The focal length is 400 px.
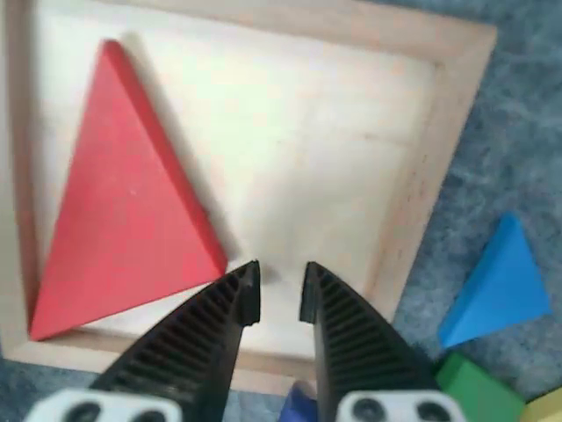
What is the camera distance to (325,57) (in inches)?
4.09

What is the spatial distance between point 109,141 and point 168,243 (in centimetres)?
3.3

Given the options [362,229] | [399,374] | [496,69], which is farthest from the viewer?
[362,229]

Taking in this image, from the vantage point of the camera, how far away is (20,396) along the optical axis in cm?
15.8

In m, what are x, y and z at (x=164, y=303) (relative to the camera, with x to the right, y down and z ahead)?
(-0.039, 0.033, 0.138)

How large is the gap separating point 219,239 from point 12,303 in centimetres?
7.4

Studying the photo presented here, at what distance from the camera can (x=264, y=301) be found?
13.7 cm

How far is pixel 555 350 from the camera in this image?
141mm

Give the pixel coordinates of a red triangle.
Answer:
(115, 212)

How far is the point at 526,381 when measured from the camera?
5.77 inches

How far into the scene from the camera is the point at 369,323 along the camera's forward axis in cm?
9.5

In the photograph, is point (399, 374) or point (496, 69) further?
point (496, 69)

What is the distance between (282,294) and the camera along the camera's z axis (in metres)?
0.135

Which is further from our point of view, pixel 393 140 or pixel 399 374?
pixel 393 140

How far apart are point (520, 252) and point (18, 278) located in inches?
6.13

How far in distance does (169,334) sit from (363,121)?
74mm

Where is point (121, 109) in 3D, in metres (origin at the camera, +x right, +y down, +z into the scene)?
(-0.041, -0.025, 0.104)

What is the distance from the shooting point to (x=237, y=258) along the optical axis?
0.426ft
